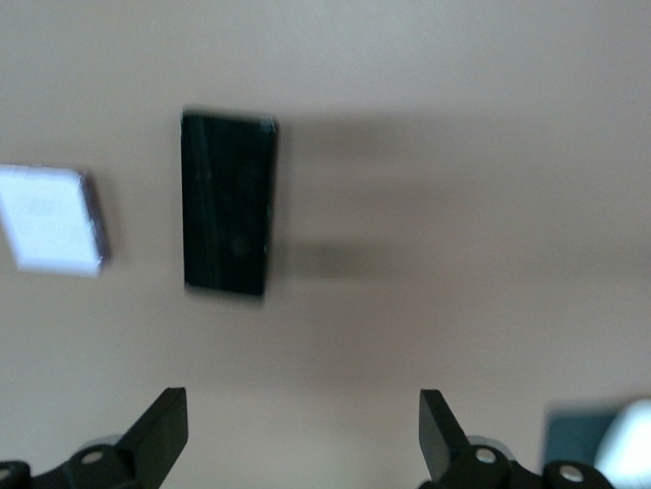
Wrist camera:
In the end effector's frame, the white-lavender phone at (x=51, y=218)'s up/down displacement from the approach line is 7.3 centimeters up.
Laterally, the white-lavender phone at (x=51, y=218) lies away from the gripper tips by 22.0 centimeters to the left.
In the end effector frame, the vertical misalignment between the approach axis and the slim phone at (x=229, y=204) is 8.4 centimeters up.
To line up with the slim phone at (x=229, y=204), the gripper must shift left.
